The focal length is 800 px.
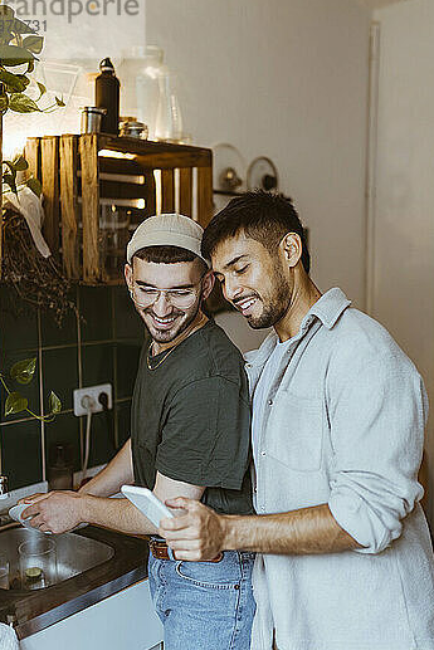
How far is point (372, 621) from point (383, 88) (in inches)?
117

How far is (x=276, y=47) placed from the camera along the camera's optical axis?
10.5 ft

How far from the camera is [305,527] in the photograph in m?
1.44

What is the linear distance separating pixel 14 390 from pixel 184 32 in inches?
54.1

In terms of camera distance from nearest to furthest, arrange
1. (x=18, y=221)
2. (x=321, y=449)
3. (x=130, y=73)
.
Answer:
(x=321, y=449), (x=18, y=221), (x=130, y=73)

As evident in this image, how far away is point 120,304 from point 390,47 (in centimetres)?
211

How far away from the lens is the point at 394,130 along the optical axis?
12.7 ft

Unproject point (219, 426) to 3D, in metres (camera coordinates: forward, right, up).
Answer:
(1.61, 0.01, -0.21)

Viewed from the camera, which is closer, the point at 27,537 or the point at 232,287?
the point at 232,287

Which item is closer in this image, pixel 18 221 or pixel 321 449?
pixel 321 449

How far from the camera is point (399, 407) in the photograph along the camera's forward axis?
1427 mm

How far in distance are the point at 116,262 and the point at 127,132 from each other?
383 millimetres

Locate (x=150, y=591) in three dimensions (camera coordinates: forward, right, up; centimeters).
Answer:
(185, -16, -62)

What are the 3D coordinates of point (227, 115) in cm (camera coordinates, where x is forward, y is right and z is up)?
(297, 4, 78)

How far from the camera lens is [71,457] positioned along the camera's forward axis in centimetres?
238

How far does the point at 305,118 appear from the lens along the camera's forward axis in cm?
339

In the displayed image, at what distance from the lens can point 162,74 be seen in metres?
2.57

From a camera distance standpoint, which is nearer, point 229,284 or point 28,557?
point 229,284

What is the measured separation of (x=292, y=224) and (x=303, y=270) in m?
0.10

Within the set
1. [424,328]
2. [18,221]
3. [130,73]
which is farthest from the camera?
[424,328]

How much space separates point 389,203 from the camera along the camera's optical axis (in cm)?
389

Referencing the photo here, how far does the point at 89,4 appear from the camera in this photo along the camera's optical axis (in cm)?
243

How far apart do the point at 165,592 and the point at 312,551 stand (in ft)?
1.47
